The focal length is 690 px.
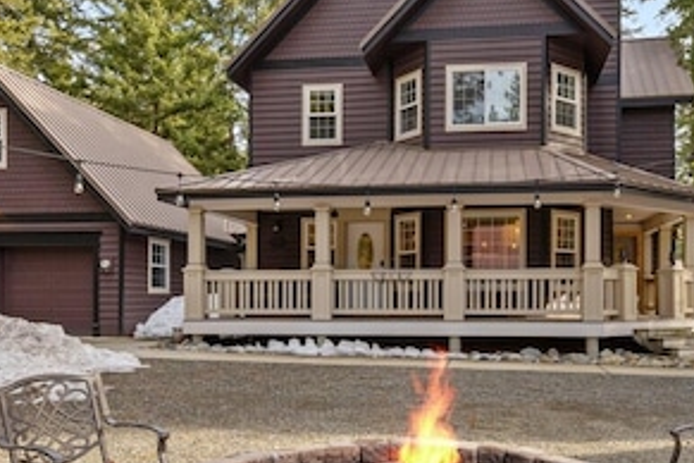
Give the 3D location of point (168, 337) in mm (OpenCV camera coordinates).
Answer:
(-3903, 2363, 16045)

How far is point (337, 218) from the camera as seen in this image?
15281 millimetres

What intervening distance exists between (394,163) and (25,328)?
706cm

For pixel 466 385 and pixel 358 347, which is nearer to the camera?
pixel 466 385

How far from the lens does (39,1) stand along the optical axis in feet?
90.6

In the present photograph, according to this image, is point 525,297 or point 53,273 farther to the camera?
point 53,273

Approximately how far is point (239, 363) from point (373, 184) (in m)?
3.92

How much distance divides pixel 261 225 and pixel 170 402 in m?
8.05

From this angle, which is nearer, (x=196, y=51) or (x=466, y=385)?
(x=466, y=385)

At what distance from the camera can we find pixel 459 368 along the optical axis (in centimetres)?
1064

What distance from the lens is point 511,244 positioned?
13818mm

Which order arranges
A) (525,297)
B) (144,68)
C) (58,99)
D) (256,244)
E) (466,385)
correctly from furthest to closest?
(144,68)
(58,99)
(256,244)
(525,297)
(466,385)

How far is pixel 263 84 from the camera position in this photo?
54.0 ft

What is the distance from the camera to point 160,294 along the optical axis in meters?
18.5

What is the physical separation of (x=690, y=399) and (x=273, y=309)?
7.71 m

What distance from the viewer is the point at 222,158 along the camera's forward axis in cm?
2681

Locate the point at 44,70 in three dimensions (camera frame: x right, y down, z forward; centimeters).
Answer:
(-1108, -602, 2714)

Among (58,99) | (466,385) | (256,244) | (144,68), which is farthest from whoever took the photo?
(144,68)

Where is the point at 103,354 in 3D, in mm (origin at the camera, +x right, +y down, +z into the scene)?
(-3906, 2003, 11873)

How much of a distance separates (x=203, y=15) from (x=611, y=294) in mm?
20676

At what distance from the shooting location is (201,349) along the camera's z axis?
1323 centimetres

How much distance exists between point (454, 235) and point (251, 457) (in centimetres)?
925

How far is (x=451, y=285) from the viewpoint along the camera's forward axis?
40.7ft
